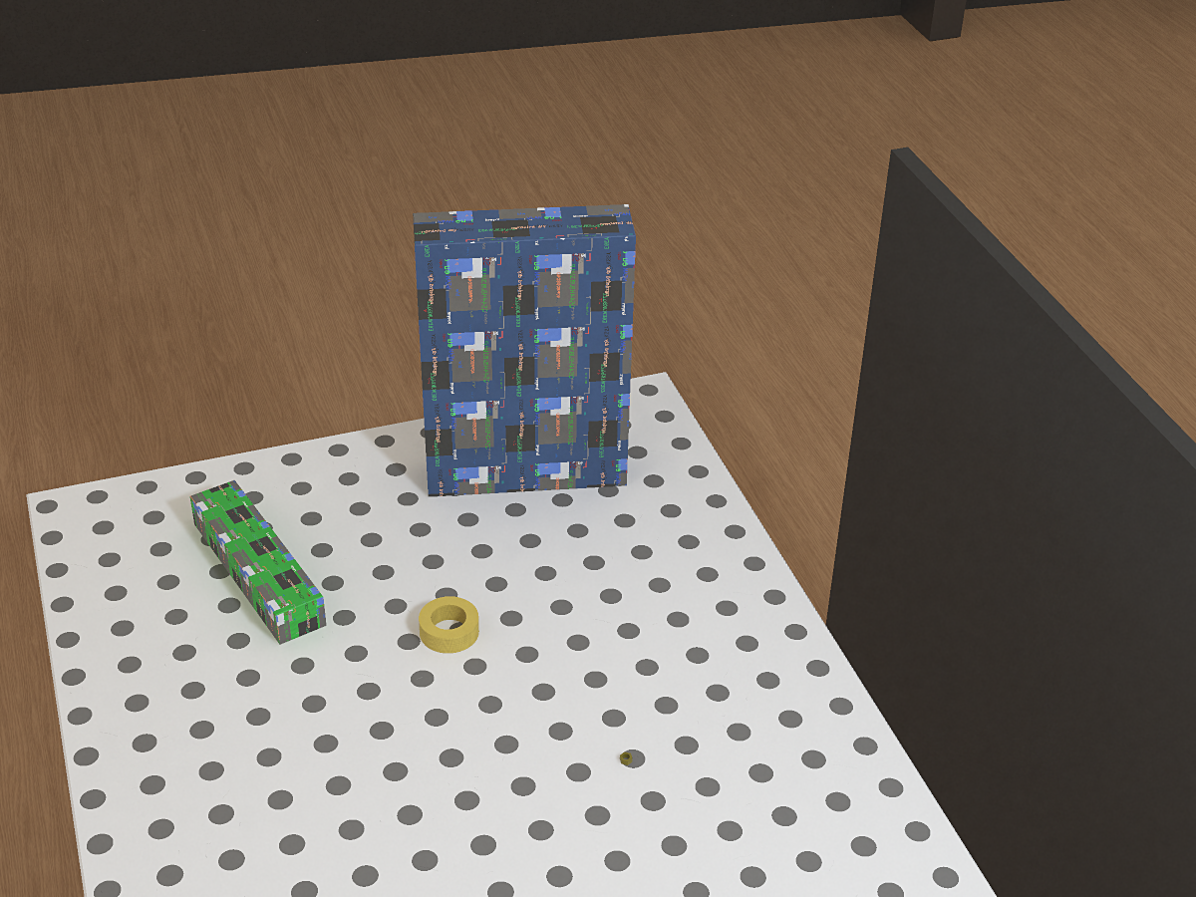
Q1. Guess how far the box at [258, 562] is from the lens. I need it in m. Number only.
A1. 1.61

Q2. is the surface at [217, 515] nearer to camera compared to the surface at [911, 434]
Answer yes or no.
A2. yes

Q3. I'd like the distance from the camera to the surface at [436, 403]. I need it in m. Number only.
A3. 1.67

Q4. distance from camera to the surface at [571, 409] in m? Number only.
A4. 1.69

Q5. Estimate the camera's range to the surface at [498, 426]. I need it in m. Number only.
A5. 1.70

Q6. The surface at [121, 20] is less than 2 m from camera, true? Answer yes or no.
A6. no

Q7. What distance separates the surface at [266, 603] from the camera in m? Number only.
A7. 1.57

Q8. What's the 3D distance the box at [258, 562] to the surface at [498, 426] in m? Number only.
A8. 0.26

